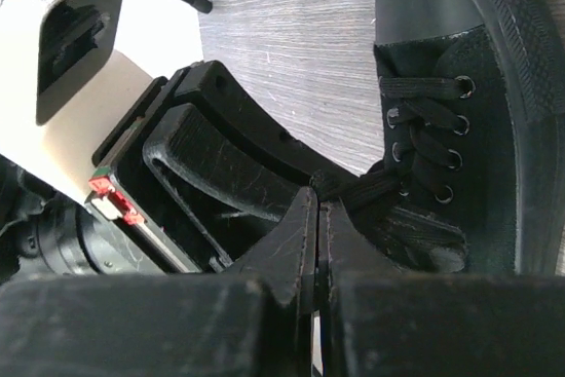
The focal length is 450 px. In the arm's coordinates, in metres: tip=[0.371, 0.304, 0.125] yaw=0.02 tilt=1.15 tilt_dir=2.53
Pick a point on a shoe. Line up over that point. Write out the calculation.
Shoe: pixel (481, 132)
Going straight down, the gripper lands at: (475, 167)
Offset right in the image ≈ 0.001 m
Offset up in the image ≈ 0.015 m
Image right, in the arm's axes = (cos(yaw), sin(yaw)) = (cos(0.02), sin(0.02)) = (1.000, 0.020)
Image up, in the arm's axes = (-sin(yaw), cos(yaw)) = (-0.020, 1.000)
Move = offset right · image right + offset up · image up = 0.001 · (1.000, 0.020) + 0.015 · (-0.020, 1.000) = (0.001, 0.015) m
New position = tip + move = (0.371, 0.304) + (0.001, 0.015) = (0.372, 0.319) m
Distance to move = √(0.001² + 0.015²) = 0.015 m
Lined up before moving (within 0.02 m)? 0.015 < 0.02, so yes
